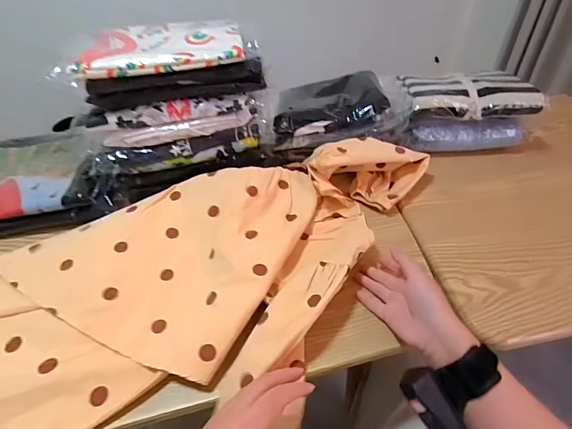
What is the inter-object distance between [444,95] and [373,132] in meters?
0.142

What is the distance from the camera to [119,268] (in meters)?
0.478

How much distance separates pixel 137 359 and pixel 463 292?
16.42 inches

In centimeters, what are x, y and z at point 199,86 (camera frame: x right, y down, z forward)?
(-12.9, -19.2, 51.2)

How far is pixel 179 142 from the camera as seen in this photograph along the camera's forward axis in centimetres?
54.4

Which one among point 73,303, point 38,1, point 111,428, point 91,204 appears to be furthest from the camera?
point 38,1

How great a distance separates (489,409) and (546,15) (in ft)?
5.372

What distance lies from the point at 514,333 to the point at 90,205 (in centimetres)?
64.1

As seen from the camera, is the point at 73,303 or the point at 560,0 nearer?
the point at 73,303

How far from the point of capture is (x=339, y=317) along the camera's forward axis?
1.466 feet

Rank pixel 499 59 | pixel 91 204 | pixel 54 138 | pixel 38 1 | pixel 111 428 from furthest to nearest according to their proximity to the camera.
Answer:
pixel 499 59 > pixel 38 1 > pixel 54 138 > pixel 91 204 > pixel 111 428

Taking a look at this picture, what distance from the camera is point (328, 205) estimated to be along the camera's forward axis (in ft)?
1.885

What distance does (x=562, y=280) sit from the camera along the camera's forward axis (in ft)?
1.377

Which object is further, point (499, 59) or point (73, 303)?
point (499, 59)

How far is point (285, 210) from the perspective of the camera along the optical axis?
53.0cm

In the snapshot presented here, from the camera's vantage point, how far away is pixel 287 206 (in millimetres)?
539

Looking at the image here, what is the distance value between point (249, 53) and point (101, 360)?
445 millimetres

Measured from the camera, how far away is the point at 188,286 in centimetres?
45.6

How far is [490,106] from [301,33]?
974 mm

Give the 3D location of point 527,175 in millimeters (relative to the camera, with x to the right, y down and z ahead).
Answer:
(523, -84, 687)

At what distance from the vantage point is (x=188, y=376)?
1.209 feet

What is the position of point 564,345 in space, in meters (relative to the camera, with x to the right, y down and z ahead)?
(1.066, 0.503, 1.203)

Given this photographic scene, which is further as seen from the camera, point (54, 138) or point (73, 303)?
point (54, 138)
